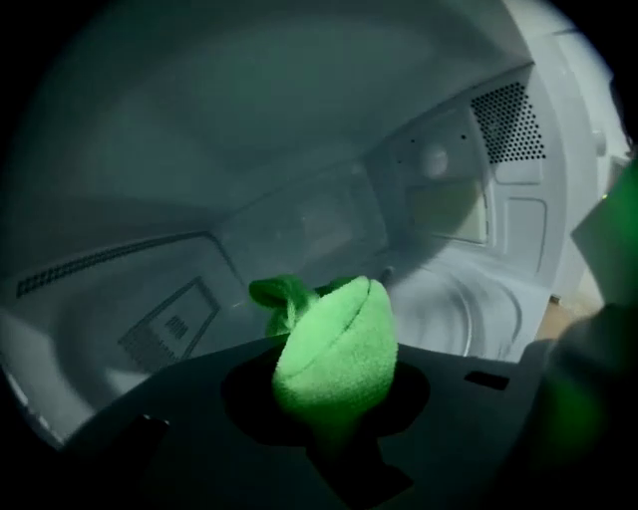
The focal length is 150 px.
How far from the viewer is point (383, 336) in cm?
6.9
